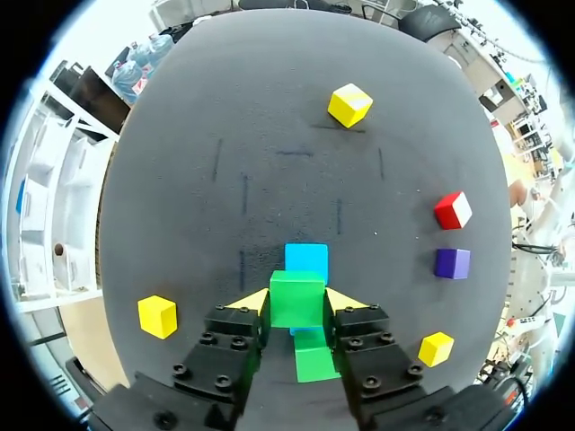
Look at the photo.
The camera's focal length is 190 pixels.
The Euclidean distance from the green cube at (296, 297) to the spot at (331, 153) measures 13.2 cm.
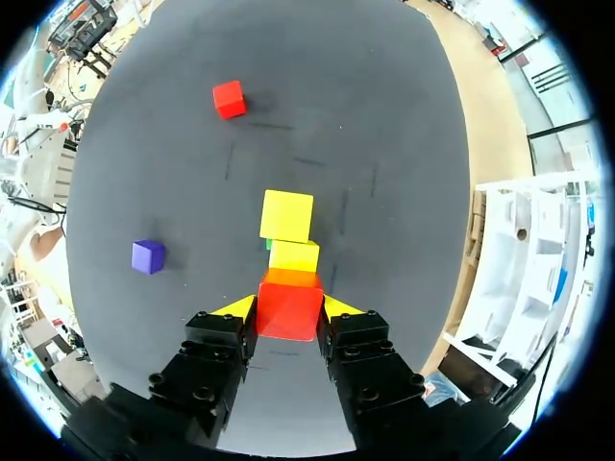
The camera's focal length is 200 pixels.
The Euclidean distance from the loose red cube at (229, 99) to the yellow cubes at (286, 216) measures 15.0 cm.
